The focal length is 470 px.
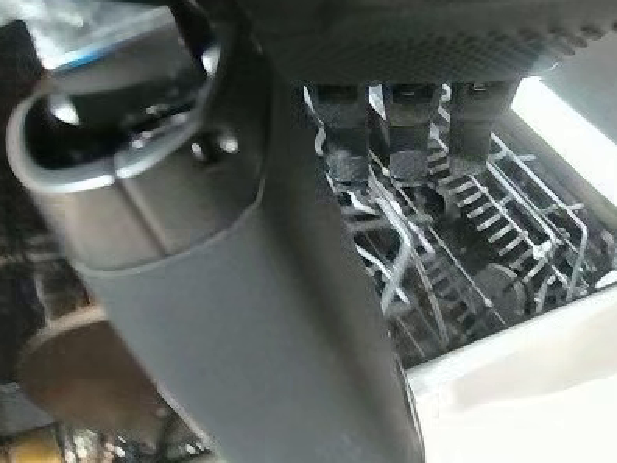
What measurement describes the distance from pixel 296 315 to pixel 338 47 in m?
0.04

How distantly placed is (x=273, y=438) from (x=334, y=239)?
0.03 m

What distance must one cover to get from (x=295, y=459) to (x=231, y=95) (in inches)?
2.40

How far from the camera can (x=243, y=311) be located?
6.5cm

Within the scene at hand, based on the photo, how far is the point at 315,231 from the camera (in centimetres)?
6.9

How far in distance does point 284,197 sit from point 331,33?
2.6 centimetres

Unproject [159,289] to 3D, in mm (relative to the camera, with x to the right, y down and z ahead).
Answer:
(-19, 7, 62)

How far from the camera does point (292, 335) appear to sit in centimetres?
6.8

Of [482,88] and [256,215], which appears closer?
[256,215]

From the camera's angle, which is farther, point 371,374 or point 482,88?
point 482,88

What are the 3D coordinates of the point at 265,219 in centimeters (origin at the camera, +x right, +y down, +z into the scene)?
(-0.5, -0.2, 6.2)

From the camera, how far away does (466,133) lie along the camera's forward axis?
0.15 metres

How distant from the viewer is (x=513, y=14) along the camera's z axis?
6.7 centimetres

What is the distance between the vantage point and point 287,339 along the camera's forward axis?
0.07 meters

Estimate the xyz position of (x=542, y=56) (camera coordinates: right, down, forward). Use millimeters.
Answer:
(40, -30, 79)

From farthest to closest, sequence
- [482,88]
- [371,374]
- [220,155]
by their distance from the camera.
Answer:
[482,88]
[371,374]
[220,155]

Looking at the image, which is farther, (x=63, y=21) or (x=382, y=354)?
(x=382, y=354)

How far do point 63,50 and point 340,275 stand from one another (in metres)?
0.04

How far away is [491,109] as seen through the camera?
0.436 feet

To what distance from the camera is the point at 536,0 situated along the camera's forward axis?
64mm

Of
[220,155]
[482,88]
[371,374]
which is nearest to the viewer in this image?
[220,155]

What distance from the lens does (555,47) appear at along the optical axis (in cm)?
7.5

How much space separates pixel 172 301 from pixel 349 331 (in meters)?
0.03
